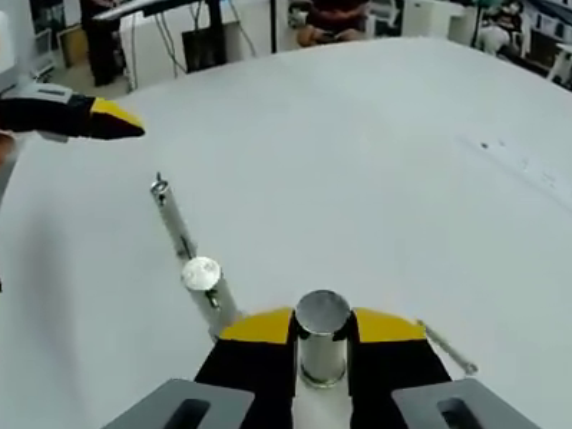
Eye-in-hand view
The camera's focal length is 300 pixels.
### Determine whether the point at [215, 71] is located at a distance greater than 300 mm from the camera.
Yes.

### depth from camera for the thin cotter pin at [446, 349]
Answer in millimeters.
156 mm.

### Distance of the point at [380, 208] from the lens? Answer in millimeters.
249 mm.

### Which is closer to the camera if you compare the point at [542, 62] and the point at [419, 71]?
The point at [419, 71].

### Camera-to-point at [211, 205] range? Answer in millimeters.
262 mm.

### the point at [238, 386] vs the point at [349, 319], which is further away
The point at [349, 319].

